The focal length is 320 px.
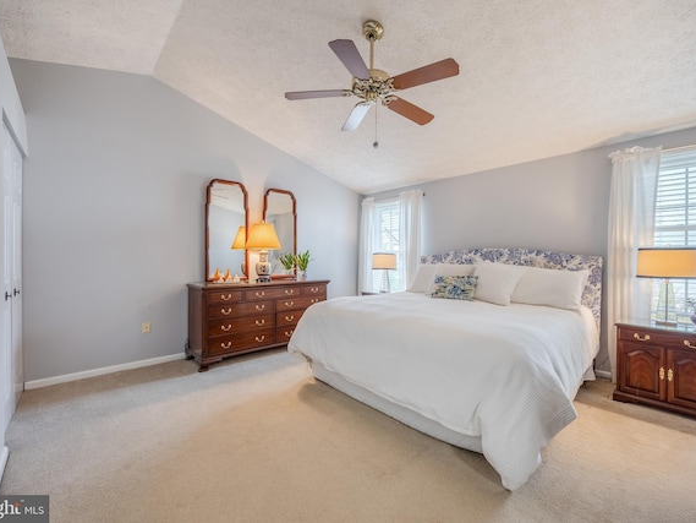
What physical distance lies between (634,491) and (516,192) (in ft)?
10.1

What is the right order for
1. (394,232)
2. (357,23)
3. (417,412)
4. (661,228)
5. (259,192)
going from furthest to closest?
1. (394,232)
2. (259,192)
3. (661,228)
4. (357,23)
5. (417,412)

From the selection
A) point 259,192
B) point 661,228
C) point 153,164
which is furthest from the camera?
point 259,192

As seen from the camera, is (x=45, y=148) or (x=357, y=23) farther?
(x=45, y=148)

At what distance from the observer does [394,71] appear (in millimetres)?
2799

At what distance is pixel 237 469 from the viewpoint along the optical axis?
1.82 meters

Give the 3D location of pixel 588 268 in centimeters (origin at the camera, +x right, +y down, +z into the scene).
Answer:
(247, 8, 319)

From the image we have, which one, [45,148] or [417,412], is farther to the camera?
[45,148]

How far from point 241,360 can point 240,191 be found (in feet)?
7.05

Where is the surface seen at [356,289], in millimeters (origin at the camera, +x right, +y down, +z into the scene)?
(166, 514, 5802)

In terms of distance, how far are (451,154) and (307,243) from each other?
2446 millimetres

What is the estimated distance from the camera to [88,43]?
291 centimetres

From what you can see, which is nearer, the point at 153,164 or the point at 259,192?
the point at 153,164

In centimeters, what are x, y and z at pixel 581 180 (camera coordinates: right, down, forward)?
(252, -87, 336)

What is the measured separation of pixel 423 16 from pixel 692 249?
269 cm

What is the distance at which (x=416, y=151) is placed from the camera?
4.02m

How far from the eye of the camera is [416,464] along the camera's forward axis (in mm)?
1854

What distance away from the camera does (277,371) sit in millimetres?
3394

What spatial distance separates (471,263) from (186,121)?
3935 millimetres

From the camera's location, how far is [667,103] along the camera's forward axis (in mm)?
2559

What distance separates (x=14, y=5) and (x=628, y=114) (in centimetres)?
501

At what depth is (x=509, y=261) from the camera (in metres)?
3.78

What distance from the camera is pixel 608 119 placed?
9.33ft
